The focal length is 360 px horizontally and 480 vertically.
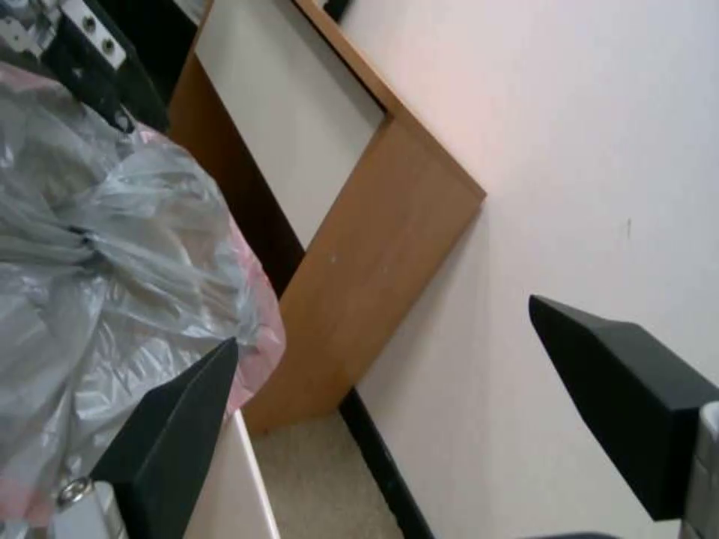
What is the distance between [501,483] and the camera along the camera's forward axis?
1.883 ft

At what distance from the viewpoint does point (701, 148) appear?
18.38 inches

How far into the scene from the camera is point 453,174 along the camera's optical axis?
495mm

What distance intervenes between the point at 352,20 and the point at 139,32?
0.429 meters

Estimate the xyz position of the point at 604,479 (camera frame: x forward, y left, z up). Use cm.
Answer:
(50.0, -34.3, -21.9)

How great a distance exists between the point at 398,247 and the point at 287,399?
10.02 inches

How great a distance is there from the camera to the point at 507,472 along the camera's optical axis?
1.870ft

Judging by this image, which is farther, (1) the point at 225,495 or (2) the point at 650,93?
(2) the point at 650,93

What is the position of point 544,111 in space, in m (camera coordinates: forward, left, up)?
(0.575, -0.296, 0.193)

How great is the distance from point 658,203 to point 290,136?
1.628 feet

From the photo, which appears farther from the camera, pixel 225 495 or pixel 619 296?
pixel 619 296

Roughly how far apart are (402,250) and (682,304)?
37.0 centimetres

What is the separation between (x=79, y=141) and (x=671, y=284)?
64.2 centimetres

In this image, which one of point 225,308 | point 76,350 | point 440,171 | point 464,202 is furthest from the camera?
point 464,202

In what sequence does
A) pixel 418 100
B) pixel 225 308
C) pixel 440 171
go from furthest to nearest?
1. pixel 418 100
2. pixel 440 171
3. pixel 225 308

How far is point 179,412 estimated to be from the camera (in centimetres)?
8.6

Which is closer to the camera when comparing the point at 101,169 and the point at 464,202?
the point at 101,169

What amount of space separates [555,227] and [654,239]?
12.2 centimetres

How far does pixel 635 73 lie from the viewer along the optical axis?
51.2 centimetres

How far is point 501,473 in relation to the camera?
0.575 metres

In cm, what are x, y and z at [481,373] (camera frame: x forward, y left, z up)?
(60.1, -20.4, -12.7)

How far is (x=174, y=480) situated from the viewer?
0.083m

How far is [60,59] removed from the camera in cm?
18.4
